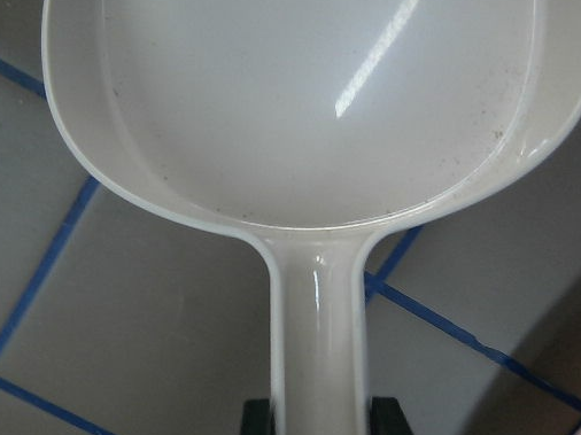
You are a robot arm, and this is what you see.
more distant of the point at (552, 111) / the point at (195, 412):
the point at (195, 412)
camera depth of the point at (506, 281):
45cm
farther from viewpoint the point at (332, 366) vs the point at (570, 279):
the point at (570, 279)
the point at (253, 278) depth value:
44cm
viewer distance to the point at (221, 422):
47cm
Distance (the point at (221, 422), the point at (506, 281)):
28cm
